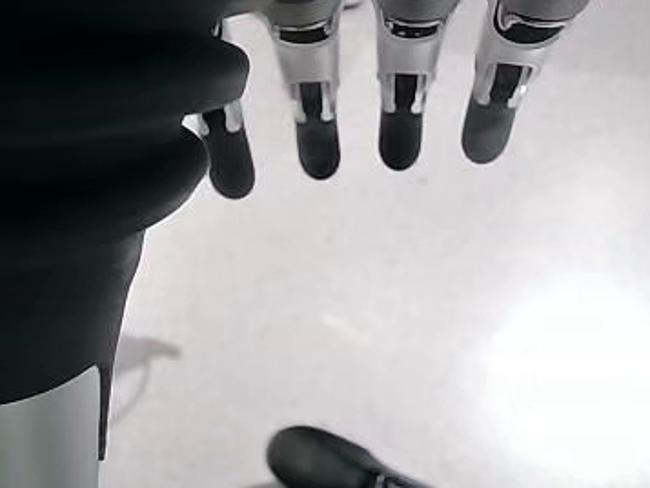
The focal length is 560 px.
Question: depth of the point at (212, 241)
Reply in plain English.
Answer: About 616 mm from the camera.

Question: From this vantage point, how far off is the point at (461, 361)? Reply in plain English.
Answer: Roughly 553 mm from the viewpoint.

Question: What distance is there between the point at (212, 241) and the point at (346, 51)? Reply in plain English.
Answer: Straight line: 259 mm.

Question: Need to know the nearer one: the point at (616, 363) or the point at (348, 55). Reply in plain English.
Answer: The point at (616, 363) is nearer.

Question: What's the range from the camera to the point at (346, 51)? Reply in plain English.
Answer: Looks like 635 mm.

